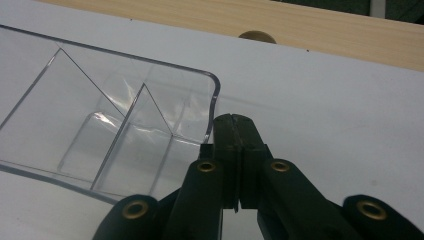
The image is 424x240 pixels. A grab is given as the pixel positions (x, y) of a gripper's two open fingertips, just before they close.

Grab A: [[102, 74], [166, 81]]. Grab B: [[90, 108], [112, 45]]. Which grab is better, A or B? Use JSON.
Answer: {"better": "B", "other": "too_narrow"}

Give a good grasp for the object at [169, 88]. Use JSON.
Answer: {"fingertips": [[129, 107], [137, 51]]}

